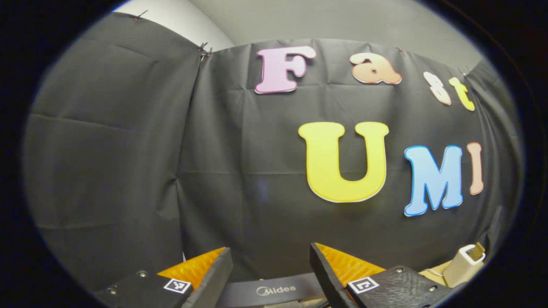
Query: How far from the camera would you say the surface at column 256, row 118 is?
Result: 67.1 centimetres
Query: How much distance separates the camera from the surface at column 324, row 201?
Result: 54.2 centimetres
Query: Could you figure out which of the surface at column 245, row 271 and the surface at column 230, row 58 is farther away?
Result: The surface at column 230, row 58
